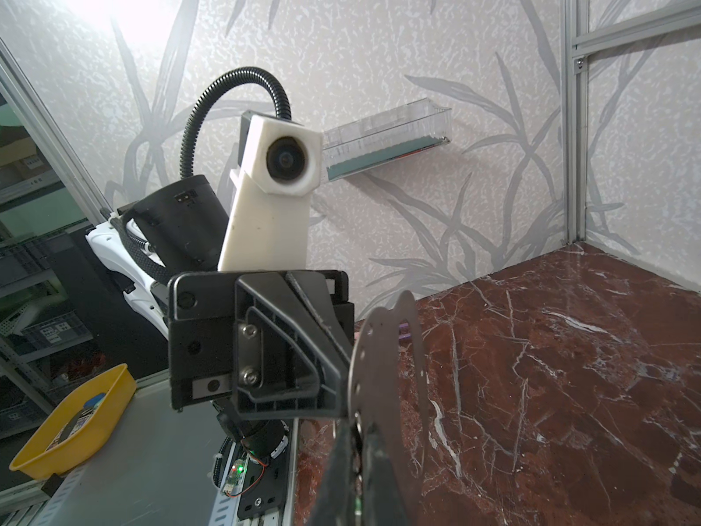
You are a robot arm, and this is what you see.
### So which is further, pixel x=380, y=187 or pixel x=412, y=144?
pixel x=380, y=187

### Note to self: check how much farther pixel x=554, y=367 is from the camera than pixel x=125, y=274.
~11.4cm

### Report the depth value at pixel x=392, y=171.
~67.5cm

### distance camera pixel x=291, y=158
~14.9cm

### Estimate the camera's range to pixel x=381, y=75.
~60.2cm

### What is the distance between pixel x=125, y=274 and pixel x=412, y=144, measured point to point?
~48.9cm

